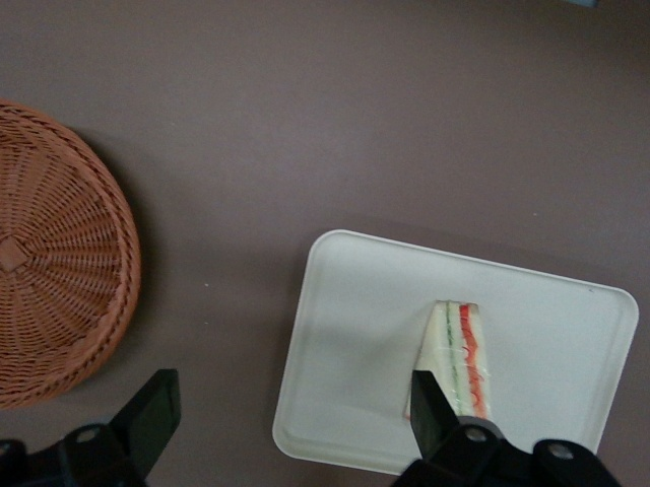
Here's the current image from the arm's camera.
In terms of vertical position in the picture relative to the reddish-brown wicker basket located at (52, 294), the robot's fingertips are further down.
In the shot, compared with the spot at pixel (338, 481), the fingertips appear higher.
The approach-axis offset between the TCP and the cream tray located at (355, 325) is 26.5 cm.
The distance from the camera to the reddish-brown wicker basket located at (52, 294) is 40.6 cm.
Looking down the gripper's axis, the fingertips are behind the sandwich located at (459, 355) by 21.7 cm.
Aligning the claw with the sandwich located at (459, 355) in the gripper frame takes 14.5 cm to the right and 9.2 cm down.
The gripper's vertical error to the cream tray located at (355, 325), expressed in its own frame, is 7.7 cm down.
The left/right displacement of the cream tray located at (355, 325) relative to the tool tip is 4.5 cm to the right.
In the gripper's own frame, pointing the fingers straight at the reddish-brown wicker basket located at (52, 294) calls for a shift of 27.2 cm to the left and 3.6 cm down.
